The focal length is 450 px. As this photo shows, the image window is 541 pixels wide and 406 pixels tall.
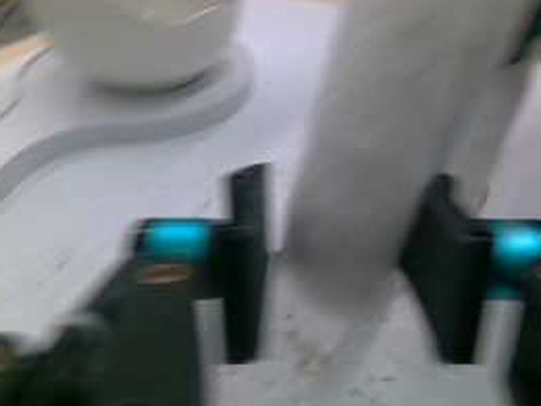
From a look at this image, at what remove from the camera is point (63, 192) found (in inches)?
9.95

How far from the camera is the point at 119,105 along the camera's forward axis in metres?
0.299

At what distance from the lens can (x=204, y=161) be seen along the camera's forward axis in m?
0.279

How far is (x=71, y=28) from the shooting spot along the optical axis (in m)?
0.262

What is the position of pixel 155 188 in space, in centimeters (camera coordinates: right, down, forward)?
(-6.5, -0.8, 25.7)

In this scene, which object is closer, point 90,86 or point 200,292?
point 200,292

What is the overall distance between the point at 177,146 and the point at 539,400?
254 millimetres

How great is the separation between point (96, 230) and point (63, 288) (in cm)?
3.7

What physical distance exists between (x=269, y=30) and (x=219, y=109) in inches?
7.28

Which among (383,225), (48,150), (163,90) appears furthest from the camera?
(163,90)

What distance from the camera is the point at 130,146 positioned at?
0.288 meters

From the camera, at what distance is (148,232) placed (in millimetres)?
89

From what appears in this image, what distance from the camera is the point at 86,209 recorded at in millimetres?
242

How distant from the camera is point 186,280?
7.4 cm

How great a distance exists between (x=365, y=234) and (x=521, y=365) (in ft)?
0.153

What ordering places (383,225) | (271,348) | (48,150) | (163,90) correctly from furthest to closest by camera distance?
(163,90) > (48,150) > (271,348) > (383,225)

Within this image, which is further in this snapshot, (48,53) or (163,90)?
(48,53)

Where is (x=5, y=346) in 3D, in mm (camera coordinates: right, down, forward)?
(-34, 19, 60)

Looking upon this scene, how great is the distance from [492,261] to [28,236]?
0.216m

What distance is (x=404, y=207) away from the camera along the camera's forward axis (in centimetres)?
10.4

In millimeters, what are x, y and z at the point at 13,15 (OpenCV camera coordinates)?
(-1246, -911, 2227)

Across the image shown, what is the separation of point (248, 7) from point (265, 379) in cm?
45.0

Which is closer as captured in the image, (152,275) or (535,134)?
(152,275)
